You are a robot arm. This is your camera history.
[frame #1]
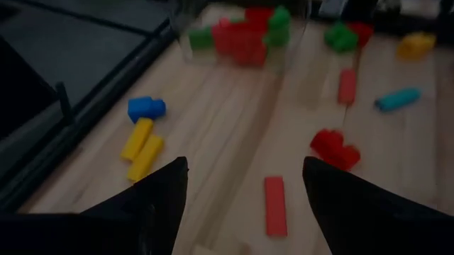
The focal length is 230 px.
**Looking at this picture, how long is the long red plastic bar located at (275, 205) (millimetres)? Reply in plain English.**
I'd put the long red plastic bar located at (275, 205) at 76 mm.

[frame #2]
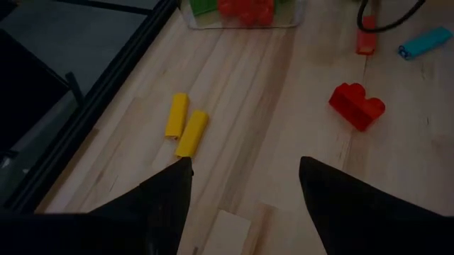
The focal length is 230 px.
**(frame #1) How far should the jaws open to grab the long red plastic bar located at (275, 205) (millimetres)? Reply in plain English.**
It measures about 25 mm.

